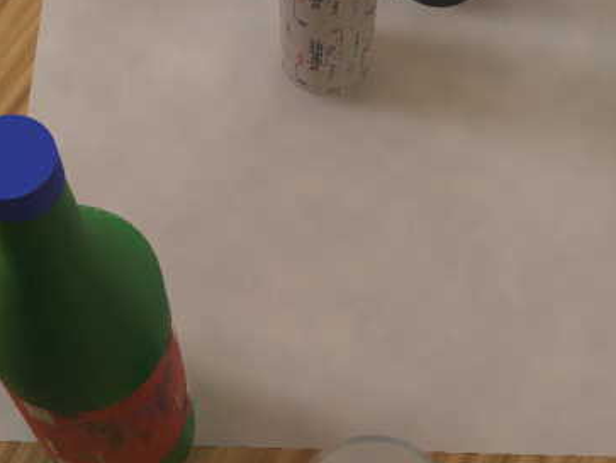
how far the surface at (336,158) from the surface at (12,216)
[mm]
About 353 mm

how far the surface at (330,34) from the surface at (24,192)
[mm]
About 326 mm

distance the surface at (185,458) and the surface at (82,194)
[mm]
About 163 mm

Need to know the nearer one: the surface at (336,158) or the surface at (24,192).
The surface at (24,192)

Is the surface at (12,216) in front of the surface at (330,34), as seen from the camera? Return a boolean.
True

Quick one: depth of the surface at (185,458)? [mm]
About 699 mm

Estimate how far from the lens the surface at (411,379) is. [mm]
About 719 mm

